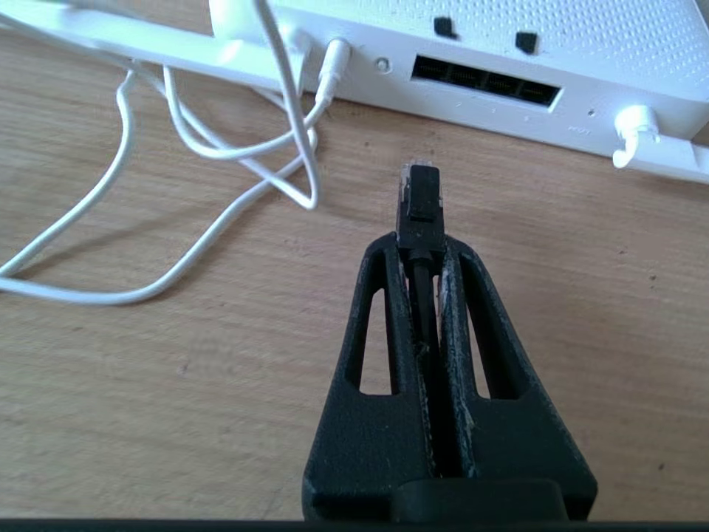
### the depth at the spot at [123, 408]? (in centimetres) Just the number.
13.0

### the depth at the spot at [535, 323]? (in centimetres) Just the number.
15.8

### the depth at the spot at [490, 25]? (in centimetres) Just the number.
18.2

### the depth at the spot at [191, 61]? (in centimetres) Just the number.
16.9

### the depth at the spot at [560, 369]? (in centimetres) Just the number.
15.0

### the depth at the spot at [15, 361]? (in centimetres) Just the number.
13.4

